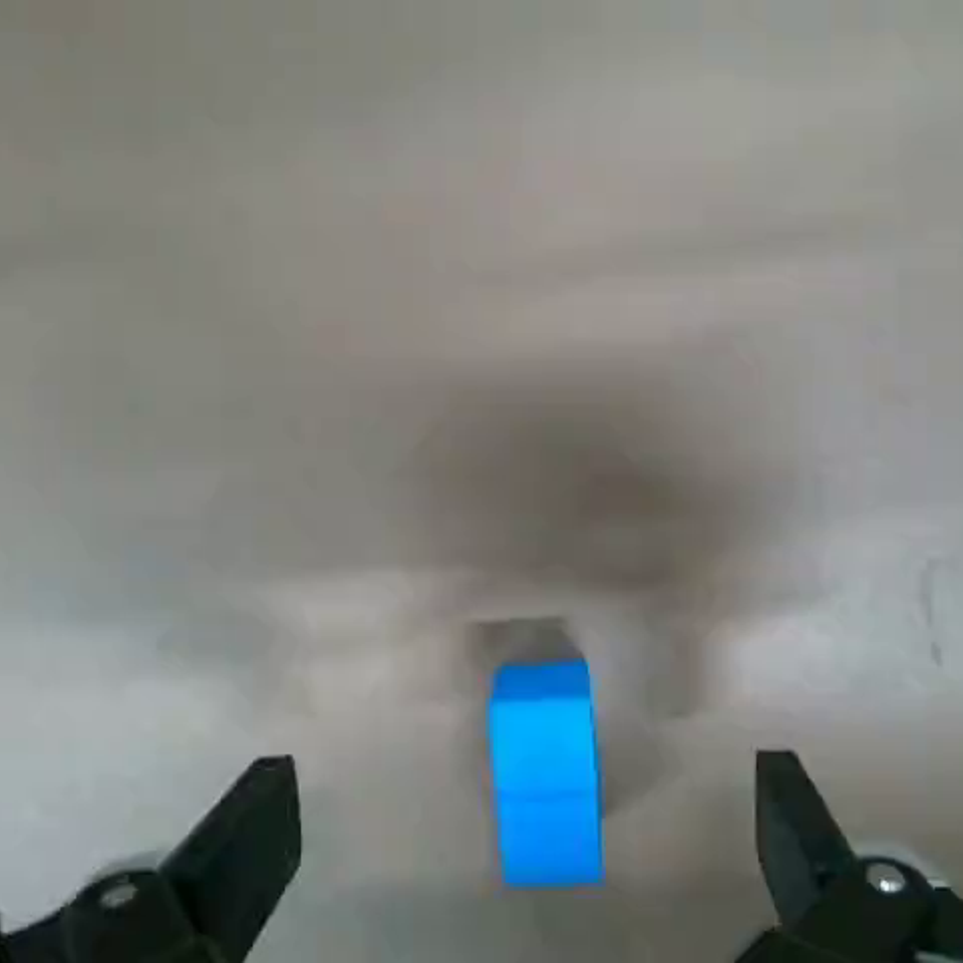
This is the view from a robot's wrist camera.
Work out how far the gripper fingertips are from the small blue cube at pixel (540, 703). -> Approximately 20 mm.
